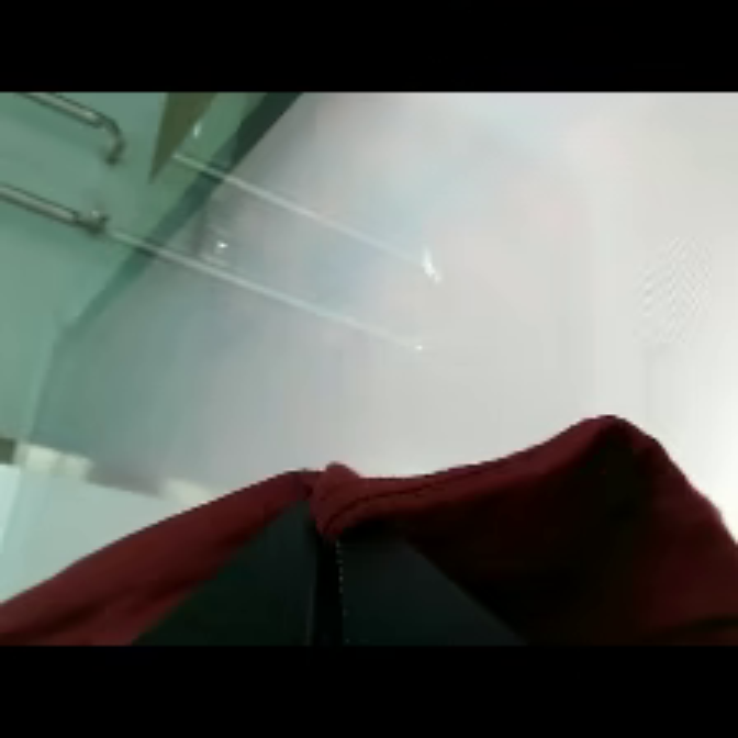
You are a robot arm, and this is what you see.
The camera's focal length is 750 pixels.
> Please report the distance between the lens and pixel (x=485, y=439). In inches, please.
Around 10.9 inches
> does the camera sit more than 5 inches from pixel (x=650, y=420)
Yes
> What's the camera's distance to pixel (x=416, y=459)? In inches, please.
Around 12.1 inches
